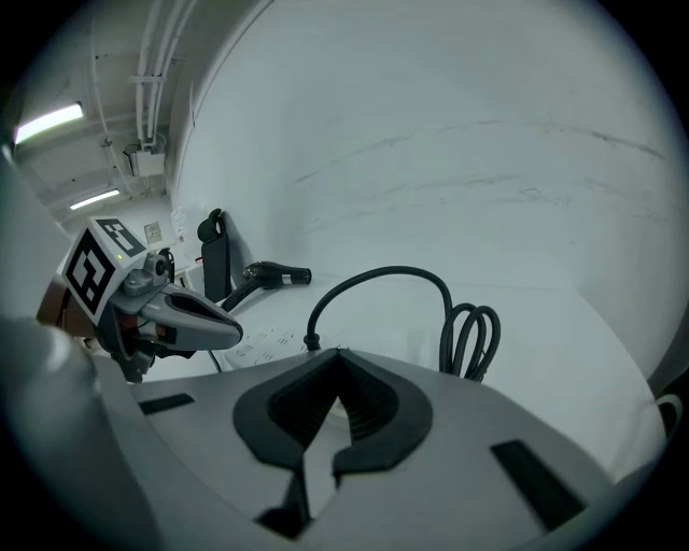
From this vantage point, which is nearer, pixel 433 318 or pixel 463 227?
pixel 433 318

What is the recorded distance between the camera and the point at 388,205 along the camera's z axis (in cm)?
33.4

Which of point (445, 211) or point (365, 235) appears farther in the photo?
point (365, 235)

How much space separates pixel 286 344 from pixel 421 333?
0.583 ft

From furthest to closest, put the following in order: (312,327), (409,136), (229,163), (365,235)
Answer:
1. (229,163)
2. (365,235)
3. (409,136)
4. (312,327)

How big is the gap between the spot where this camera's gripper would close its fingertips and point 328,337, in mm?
132

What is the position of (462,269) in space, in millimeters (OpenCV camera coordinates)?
(242, -4, 288)

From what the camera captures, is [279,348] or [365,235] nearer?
[279,348]

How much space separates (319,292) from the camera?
1.289 ft

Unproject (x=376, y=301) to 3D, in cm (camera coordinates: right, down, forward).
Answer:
(6.2, 5.7, 30.0)

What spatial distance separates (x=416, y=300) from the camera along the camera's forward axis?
274 millimetres

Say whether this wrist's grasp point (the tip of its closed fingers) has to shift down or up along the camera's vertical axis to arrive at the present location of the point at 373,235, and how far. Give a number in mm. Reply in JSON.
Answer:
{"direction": "up", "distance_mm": 140}

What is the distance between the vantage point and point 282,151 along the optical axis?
0.44 metres

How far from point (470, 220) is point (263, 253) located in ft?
2.44

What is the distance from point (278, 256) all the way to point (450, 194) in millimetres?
599

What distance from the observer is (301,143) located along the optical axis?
39.1 cm

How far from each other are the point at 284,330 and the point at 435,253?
316 mm

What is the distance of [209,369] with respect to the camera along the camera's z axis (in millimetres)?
180

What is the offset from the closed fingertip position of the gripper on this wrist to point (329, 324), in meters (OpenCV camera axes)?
(-0.016, 0.035, 0.155)

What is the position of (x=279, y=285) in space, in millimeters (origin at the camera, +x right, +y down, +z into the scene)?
(-187, 41, 454)

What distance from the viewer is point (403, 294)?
0.997 feet

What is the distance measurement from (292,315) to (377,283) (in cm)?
20.0

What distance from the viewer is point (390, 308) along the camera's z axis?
27.1cm

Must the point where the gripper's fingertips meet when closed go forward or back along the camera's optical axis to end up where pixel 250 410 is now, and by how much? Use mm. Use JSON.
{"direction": "back", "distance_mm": 66}

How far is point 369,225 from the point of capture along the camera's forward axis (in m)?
0.38

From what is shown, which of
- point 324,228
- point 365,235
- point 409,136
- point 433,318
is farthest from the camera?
point 324,228

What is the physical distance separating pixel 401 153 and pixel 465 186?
0.469ft
